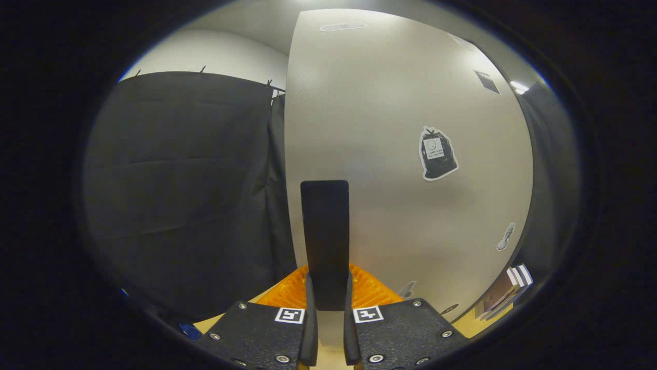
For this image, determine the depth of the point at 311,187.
Roughly 4.5 inches
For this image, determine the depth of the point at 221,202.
Roughly 33.4 inches
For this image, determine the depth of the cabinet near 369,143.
Roughly 5.5 inches
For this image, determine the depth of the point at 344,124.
Roughly 5.6 inches
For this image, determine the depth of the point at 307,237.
Roughly 4.6 inches
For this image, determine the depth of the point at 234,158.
Roughly 35.9 inches
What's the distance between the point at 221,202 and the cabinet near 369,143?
Roughly 38.6 inches
